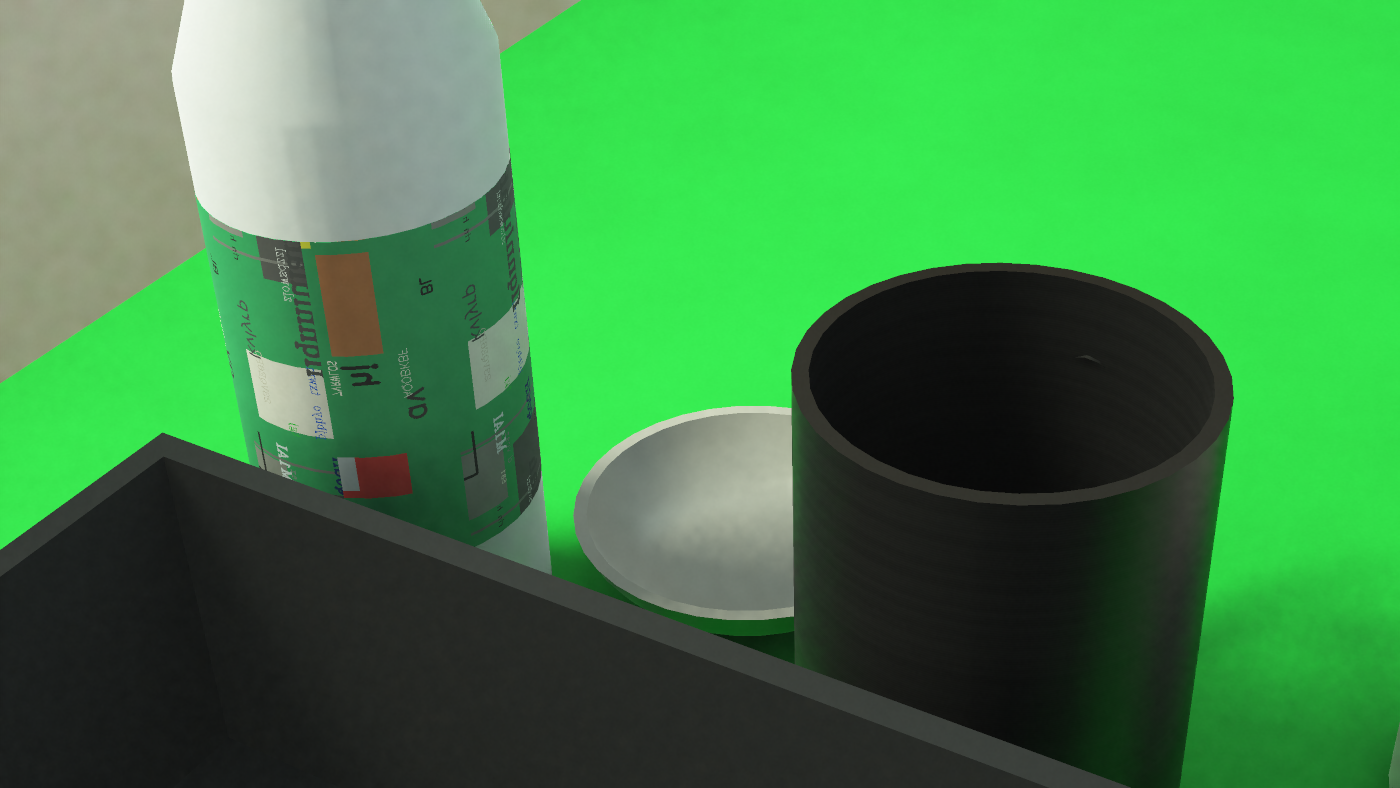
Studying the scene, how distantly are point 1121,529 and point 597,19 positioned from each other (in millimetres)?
450

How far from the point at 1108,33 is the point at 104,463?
0.380m

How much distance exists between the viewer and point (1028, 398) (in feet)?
1.237

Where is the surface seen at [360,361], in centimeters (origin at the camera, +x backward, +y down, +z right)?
(-36.7, -0.6, -6.3)

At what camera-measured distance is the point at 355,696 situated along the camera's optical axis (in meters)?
0.376

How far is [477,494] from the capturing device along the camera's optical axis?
39.4 cm

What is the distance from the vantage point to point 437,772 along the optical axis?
1.230 ft

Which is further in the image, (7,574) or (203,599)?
(203,599)

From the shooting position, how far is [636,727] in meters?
0.335

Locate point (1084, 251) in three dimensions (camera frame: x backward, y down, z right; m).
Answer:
(-0.568, -0.041, 0.111)

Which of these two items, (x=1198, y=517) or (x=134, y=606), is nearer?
(x=1198, y=517)

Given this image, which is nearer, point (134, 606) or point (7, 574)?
point (7, 574)

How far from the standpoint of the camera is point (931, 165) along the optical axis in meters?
0.615

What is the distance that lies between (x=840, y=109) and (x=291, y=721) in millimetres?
328

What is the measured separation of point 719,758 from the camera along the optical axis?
1.076 feet

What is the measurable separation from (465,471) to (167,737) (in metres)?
0.080

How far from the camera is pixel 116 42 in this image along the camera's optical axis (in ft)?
2.689
